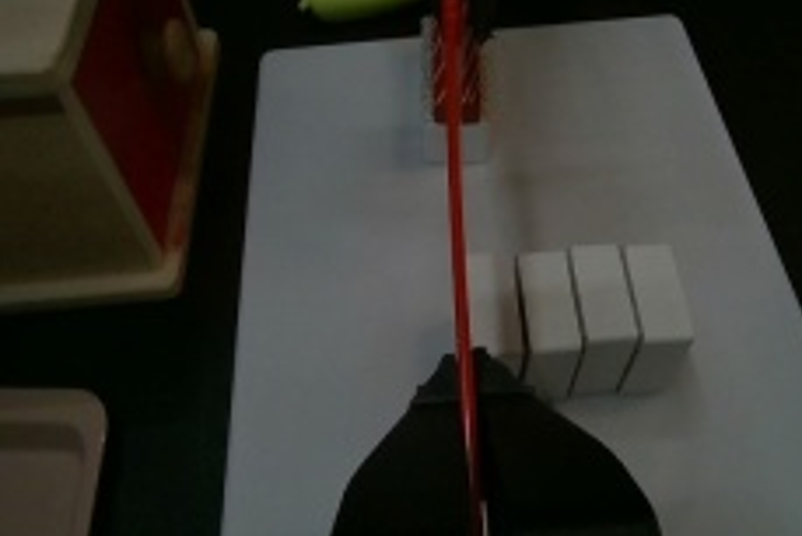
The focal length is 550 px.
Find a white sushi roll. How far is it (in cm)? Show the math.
Position in the image: (593, 320)
Endpoints: (584, 320), (637, 319)
Span in pixels = √((637 - 584)² + (320 - 319)²) = 53 px
Physical span ≈ 2.1 cm
Distance from the camera = focal length × physical span / span in pixels = 550 × 2.1 / 53 = 21.8 cm
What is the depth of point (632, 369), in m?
0.229
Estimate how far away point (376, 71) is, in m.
0.331
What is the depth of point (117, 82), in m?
0.226
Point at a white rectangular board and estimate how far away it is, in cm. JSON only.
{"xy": [351, 271], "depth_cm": 27.3}
